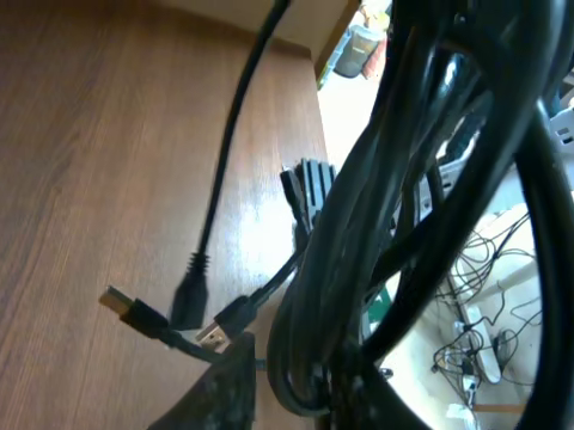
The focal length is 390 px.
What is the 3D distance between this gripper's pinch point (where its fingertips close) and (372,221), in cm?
3.7

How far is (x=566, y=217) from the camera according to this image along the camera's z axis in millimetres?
66

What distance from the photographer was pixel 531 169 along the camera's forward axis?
0.07 metres

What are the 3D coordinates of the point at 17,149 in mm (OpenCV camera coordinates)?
(-334, -81, 491)

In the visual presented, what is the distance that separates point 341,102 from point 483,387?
1611 mm

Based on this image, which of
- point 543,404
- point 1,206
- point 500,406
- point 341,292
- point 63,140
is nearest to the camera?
point 543,404

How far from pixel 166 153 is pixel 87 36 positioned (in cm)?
26.4

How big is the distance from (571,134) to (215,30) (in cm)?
67.0

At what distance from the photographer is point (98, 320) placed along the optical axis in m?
0.42

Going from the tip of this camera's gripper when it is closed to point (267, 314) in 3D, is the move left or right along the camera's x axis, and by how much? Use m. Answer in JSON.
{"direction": "left", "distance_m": 0.027}

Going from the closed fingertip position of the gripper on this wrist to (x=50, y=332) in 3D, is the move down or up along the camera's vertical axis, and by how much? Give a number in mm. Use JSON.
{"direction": "down", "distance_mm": 84}

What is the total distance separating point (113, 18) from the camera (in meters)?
0.69

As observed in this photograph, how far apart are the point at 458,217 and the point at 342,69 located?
2.49m

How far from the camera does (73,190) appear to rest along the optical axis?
48.8 centimetres

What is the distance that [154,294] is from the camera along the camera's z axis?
1.486ft

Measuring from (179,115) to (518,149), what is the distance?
60.4 cm

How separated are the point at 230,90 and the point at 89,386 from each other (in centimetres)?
50.8

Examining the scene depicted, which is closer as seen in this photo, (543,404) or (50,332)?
(543,404)

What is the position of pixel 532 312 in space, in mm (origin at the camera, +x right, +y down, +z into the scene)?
(1000, 396, 1528)

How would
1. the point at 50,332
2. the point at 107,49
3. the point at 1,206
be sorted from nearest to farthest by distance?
1. the point at 50,332
2. the point at 1,206
3. the point at 107,49

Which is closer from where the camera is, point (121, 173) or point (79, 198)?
point (79, 198)

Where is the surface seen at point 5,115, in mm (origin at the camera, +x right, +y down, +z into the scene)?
(-363, -129, 512)

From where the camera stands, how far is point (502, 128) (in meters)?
0.07

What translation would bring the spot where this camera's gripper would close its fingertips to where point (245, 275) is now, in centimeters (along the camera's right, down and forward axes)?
(-5.6, 4.5, 41.2)

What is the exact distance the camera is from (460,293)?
173.6 cm

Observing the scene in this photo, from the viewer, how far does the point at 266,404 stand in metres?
0.43

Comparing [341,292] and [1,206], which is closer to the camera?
[341,292]
